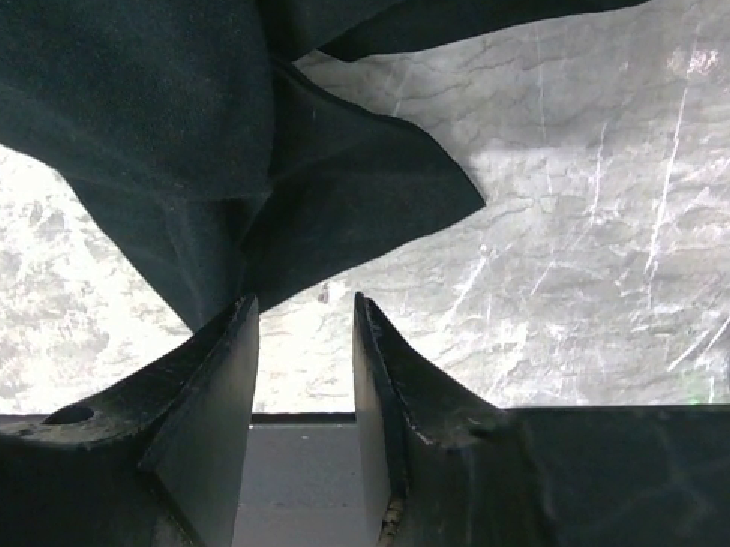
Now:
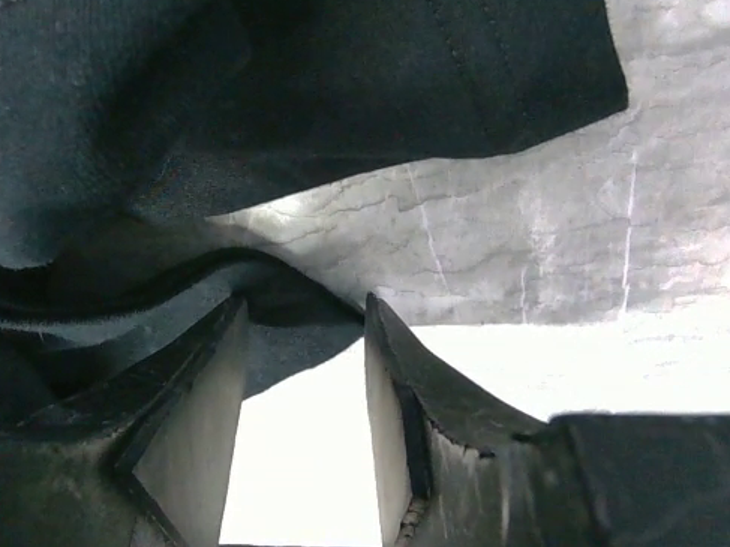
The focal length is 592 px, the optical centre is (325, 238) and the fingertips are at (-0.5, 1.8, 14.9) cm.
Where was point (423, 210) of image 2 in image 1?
[540, 69]
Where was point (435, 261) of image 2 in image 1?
[541, 115]
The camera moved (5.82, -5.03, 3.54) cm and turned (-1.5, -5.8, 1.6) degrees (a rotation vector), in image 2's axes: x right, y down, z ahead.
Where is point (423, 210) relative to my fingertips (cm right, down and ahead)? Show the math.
In image 1: (540, 69)
Lens distortion: small
With the camera's turn undone = (540, 69) rotated by (1.5, 5.8, -1.6) degrees = (607, 37)
Disparity in x = 607 - 423 = 184 px
Pixels from centre = 607 - 325 = 282 px
Depth = (focal length · move right - pixels from centre · move ahead) / disparity = (592 · 5.82 - 282 · 3.54) / 184 = (3445.44 - 998.28) / 184 = 2447.16 / 184 = 13.3 cm
Right of the camera = (x - centre x) · depth / focal length = (423 - 325) · 13.3 / 592 = 2.2 cm
Down from the camera = (y - centre y) · depth / focal length = (210 - 238) · 13.3 / 592 = -0.6 cm
Offset = (right, down, depth) - fingertips = (2.2, -0.6, 13.3) - (-0.5, 1.8, 14.9) = (2.7, -2.4, -1.6) cm
Would the fingertips close on that exact spot? no
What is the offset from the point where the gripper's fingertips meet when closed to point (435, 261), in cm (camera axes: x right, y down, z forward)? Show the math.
In image 1: (541, 115)
Lens distortion: small
With the camera's turn undone = (541, 115) rotated by (1.5, 5.8, -1.6) degrees = (609, 86)
Disparity in y = 86 - 261 = -175 px
Pixels from centre = 86 - 238 = -152 px
Depth = (focal length · move down - pixels from centre · move ahead) / disparity = (592 · (-5.03) - (-152) · 3.54) / (-175) = (-2977.76 - (-538.08)) / (-175) = -2439.68 / (-175) = 13.9 cm
Right of the camera = (x - centre x) · depth / focal length = (435 - 325) · 13.9 / 592 = 2.6 cm
Down from the camera = (y - centre y) · depth / focal length = (261 - 238) · 13.9 / 592 = 0.5 cm
Offset = (right, down, depth) - fingertips = (2.6, 0.5, 13.9) - (-0.5, 1.8, 14.9) = (3.1, -1.3, -1.0) cm
Would the fingertips close on that exact spot? maybe
